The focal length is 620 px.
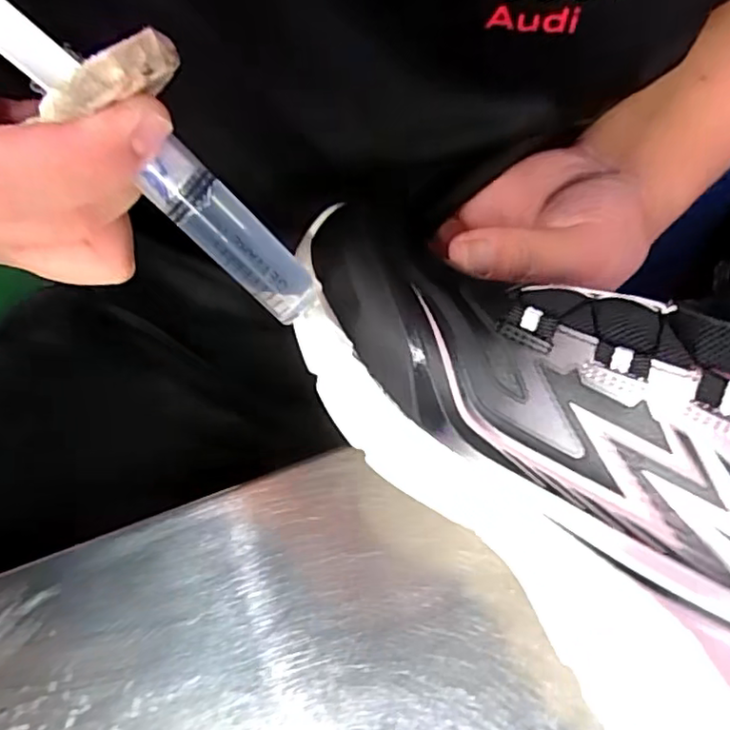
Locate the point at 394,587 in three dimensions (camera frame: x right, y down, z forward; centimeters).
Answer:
(1.4, 10.0, 26.4)

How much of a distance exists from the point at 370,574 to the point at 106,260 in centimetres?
16.5

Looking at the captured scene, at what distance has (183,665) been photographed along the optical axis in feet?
0.83

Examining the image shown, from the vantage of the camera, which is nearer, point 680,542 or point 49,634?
point 680,542

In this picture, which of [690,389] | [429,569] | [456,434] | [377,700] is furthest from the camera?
[429,569]

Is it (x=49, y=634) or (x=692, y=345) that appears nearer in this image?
(x=692, y=345)

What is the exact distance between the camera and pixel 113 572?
274mm

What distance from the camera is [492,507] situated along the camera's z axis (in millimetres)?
201

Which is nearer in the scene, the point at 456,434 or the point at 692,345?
the point at 692,345

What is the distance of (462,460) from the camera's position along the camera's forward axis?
0.652ft

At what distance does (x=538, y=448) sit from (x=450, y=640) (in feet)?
0.37

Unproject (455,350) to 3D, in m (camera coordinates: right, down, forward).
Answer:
(0.028, -0.003, 0.191)

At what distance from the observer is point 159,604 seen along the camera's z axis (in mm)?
265

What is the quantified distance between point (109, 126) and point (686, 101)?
9.93 inches

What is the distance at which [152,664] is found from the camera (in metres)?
0.25

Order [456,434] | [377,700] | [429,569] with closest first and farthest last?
1. [456,434]
2. [377,700]
3. [429,569]

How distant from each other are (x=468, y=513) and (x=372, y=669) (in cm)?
9.2

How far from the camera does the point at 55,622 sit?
26.6cm

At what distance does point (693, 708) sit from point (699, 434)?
8.5 cm

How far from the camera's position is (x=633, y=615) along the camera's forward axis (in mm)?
181

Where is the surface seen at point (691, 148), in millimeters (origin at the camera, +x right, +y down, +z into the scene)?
(147, -94, 291)

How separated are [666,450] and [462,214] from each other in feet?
0.52

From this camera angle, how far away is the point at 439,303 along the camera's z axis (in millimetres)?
197
